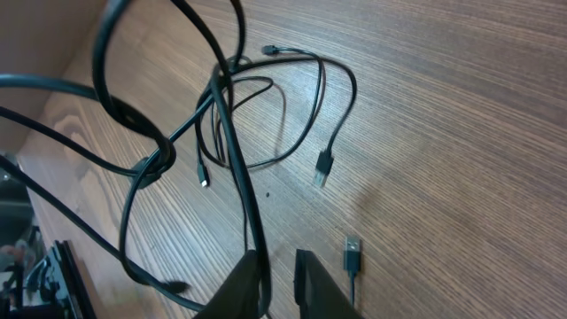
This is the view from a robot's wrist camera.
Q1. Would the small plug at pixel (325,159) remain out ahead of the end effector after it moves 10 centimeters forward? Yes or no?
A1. Yes

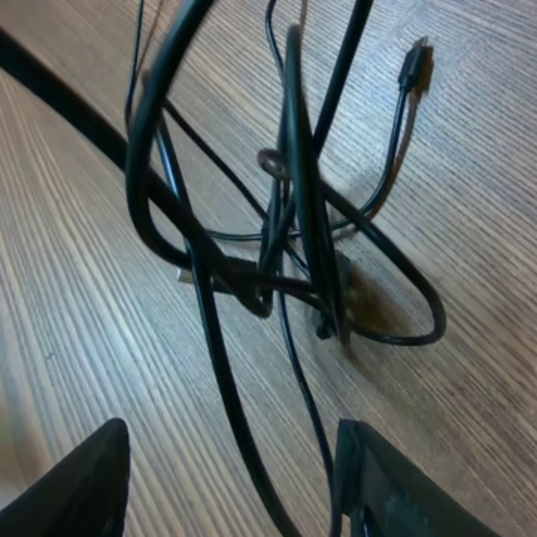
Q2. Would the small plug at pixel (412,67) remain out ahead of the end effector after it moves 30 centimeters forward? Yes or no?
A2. No

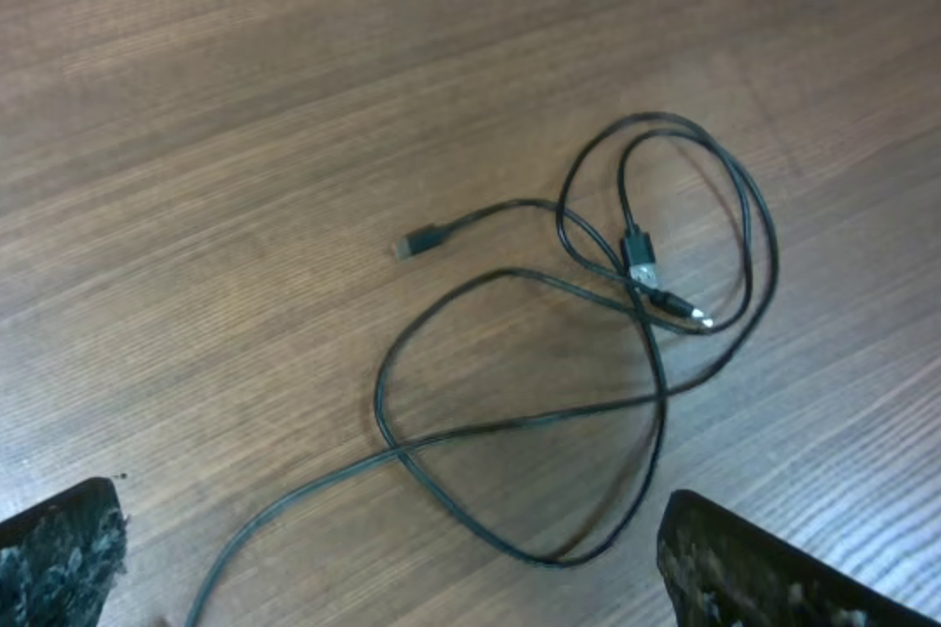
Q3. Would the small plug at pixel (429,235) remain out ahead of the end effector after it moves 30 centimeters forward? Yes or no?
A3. No

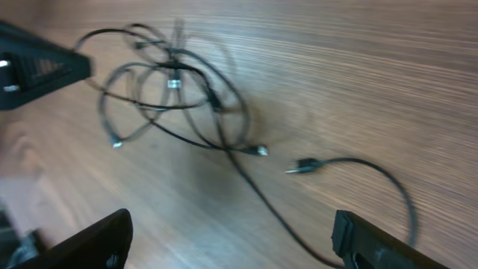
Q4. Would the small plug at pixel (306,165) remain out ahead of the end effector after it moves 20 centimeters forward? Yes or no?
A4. No

